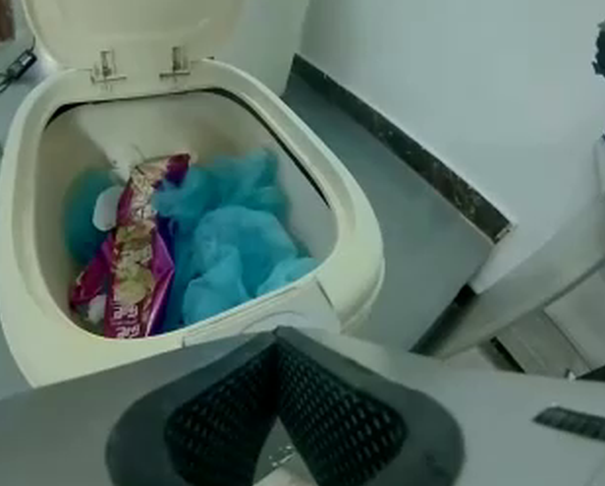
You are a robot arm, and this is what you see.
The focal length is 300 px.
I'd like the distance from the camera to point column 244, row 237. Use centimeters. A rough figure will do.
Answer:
23 cm
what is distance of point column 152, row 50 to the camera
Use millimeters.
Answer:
214 mm
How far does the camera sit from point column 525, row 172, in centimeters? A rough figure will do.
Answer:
76 cm
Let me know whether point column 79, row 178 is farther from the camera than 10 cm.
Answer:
yes
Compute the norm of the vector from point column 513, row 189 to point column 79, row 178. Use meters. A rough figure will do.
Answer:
1.04 m
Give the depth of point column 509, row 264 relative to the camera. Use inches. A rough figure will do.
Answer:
35 in
